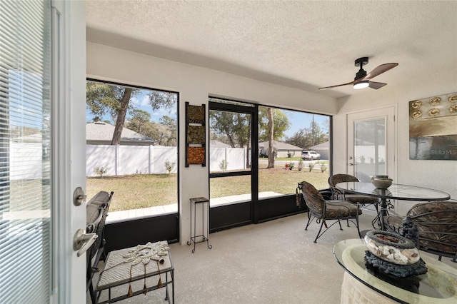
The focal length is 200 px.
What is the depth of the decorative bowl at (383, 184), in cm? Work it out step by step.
Edges: (371, 182), (392, 182)
True size ~ 29.3 cm
Size in the image = 392 - 371 = 21 px
Distance = focal length * true size / size in the image = 200 * 29.3 / 21 = 279.0 cm
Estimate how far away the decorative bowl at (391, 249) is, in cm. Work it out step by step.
Edges: (364, 237), (420, 257)
True size ~ 38.4 cm
Size in the image = sqrt((420 - 364)**2 + (257 - 237)**2) = 59 px
Distance = focal length * true size / size in the image = 200 * 38.4 / 59 = 130.2 cm
